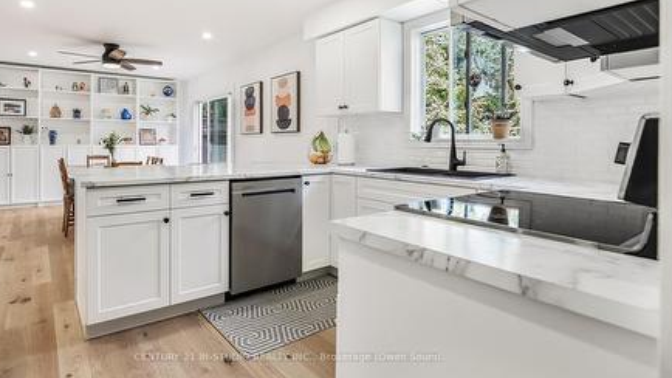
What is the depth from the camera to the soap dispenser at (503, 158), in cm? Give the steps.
Edges: (503, 143), (503, 173)
Real size across the line of sight: about 21.0 cm
Apparent size = 173 - 143 = 30 px
Focal length: about 370 px
Depth = focal length * real size / apparent size = 370 * 21.0 / 30 = 259.0 cm
